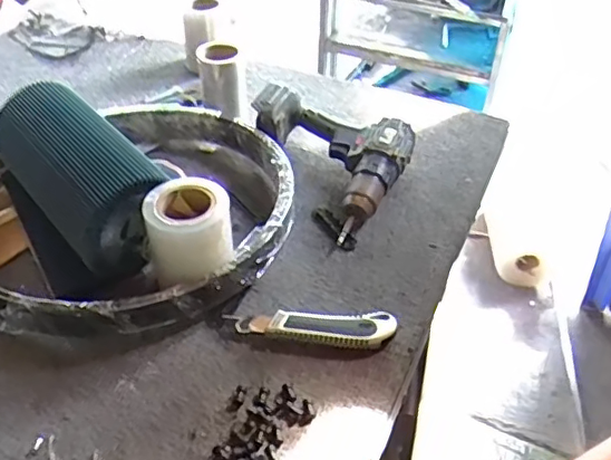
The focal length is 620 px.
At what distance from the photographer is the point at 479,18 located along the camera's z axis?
7.398 ft

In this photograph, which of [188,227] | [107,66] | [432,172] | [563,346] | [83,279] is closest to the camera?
[188,227]

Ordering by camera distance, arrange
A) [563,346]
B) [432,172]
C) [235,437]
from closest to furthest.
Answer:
[235,437] → [432,172] → [563,346]

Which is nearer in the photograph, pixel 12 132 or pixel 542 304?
pixel 12 132

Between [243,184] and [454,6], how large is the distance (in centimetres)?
175.4

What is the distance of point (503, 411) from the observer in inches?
73.07

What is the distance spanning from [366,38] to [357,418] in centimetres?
234.6

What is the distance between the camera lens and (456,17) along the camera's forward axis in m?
2.309

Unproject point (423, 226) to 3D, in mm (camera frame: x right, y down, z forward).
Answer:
(141, -5, 748)

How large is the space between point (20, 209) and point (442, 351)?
153.4 cm

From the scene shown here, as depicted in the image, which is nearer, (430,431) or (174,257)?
(174,257)

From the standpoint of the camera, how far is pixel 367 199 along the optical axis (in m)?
0.723

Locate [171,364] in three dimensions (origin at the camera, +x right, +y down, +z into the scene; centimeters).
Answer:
(-12.8, 12.8, 59.1)

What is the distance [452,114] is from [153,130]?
0.437 m

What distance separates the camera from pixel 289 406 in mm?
549

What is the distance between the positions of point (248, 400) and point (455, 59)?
2135 millimetres

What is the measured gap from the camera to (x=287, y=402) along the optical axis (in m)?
0.551

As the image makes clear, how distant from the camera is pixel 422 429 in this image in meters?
1.777

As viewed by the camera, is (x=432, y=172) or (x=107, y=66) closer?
(x=432, y=172)

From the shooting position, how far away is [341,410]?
55.5cm

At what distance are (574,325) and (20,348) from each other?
191.5 centimetres

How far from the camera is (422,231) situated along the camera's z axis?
0.740 metres

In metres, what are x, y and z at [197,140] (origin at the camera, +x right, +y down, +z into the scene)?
(-0.148, -0.124, 0.858)
